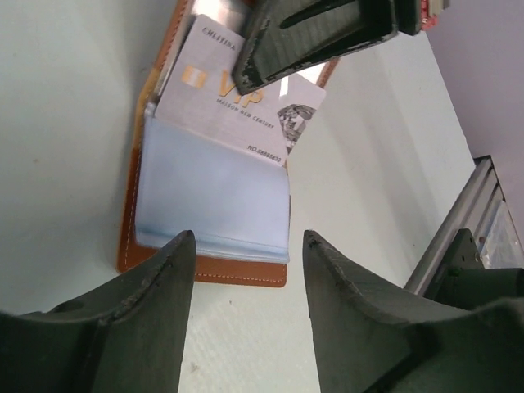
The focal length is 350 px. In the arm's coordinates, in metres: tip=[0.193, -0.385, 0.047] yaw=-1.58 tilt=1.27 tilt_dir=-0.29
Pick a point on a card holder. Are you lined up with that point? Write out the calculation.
Card holder: at (220, 270)
Where the gripper would land if lowered vertically: (205, 248)
Offset right in the picture ≈ 0.011 m
Offset up in the picture ≈ -0.010 m
Picture right, in the arm's axes = (cos(yaw), sin(yaw)) = (cos(-1.58), sin(-1.58)) = (-0.009, -1.000)
Picture up, in the arm's axes = (-sin(yaw), cos(yaw)) = (1.000, -0.009)
Move = offset right × picture right + offset up × picture up = 0.011 × (-0.009, -1.000) + (-0.010) × (1.000, -0.009) = (-0.010, -0.011) m
Goal = tip + move = (0.193, -0.385) + (-0.010, -0.011) = (0.183, -0.396) m
Length of the move = √((-0.010)² + (-0.011)²) = 0.015 m
Lined up (within 0.02 m)? 0.015 < 0.02, so yes
